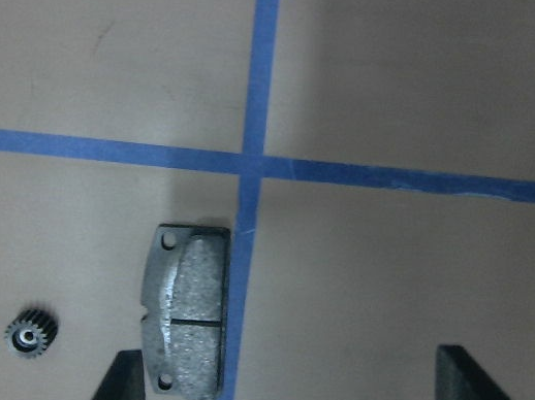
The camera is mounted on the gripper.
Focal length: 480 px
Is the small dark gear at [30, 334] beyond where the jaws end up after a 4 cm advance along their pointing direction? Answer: yes
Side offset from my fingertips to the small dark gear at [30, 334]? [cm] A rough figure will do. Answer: left 12 cm
